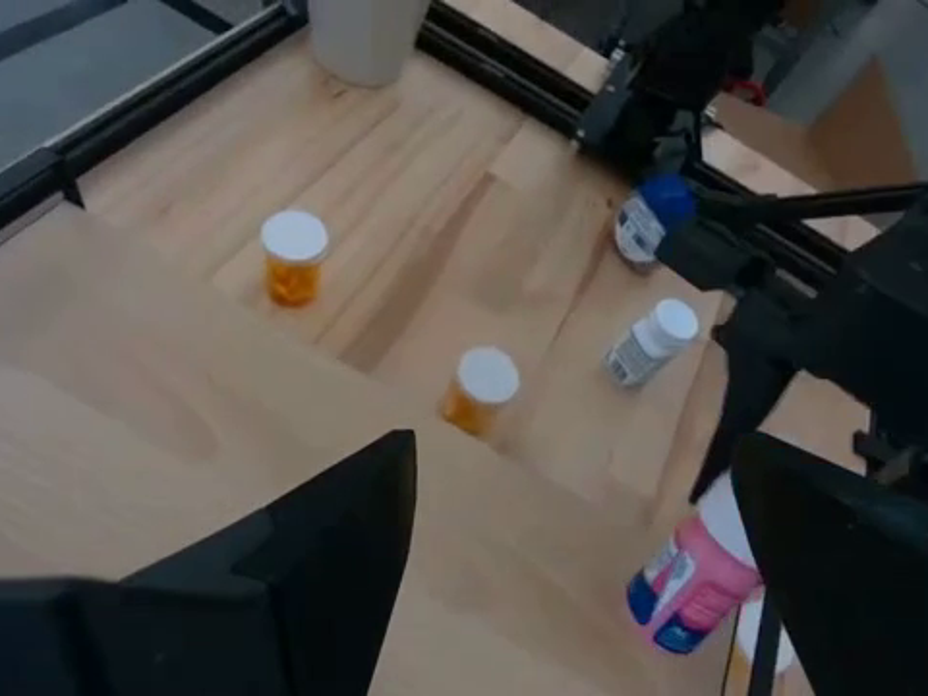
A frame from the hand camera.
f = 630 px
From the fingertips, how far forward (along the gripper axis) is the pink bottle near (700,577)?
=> Approximately 0.107 metres.
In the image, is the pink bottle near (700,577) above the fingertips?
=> No.
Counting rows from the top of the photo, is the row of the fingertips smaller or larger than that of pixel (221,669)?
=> Smaller.
